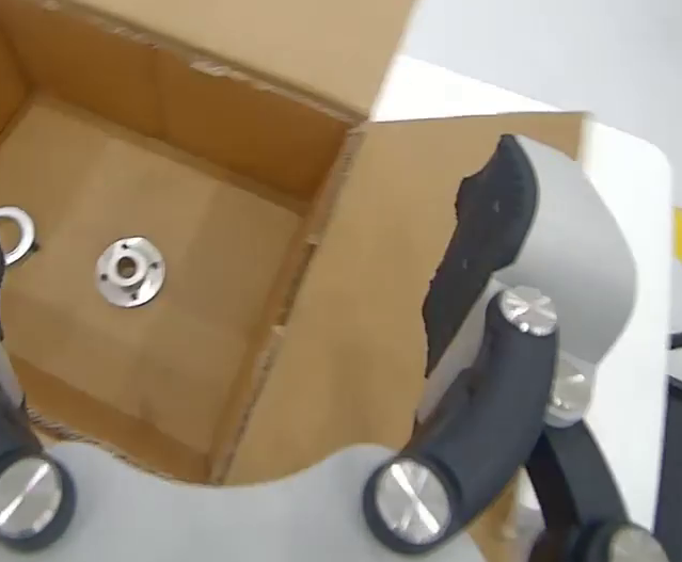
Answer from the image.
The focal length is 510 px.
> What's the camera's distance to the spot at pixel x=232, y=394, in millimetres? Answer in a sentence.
The z-distance from the camera to the spot at pixel x=232, y=394 is 414 millimetres.
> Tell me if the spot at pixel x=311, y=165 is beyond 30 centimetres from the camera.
yep
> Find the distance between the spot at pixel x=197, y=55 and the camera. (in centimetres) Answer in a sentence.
From the viewpoint of this photo, the spot at pixel x=197, y=55 is 30.6 centimetres away.
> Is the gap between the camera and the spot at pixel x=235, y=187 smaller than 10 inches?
nope
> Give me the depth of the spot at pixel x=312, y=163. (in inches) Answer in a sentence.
The camera sees the spot at pixel x=312, y=163 at a depth of 15.6 inches.
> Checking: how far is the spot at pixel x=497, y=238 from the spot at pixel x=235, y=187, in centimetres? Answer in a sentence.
In the real scene, the spot at pixel x=497, y=238 and the spot at pixel x=235, y=187 are separated by 38.9 centimetres, point to point.
